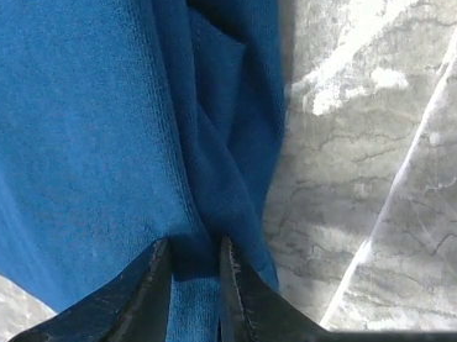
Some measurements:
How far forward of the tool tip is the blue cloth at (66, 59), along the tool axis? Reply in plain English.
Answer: About 0.025 metres, forward only.
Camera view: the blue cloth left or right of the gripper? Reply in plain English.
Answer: Looks like left.
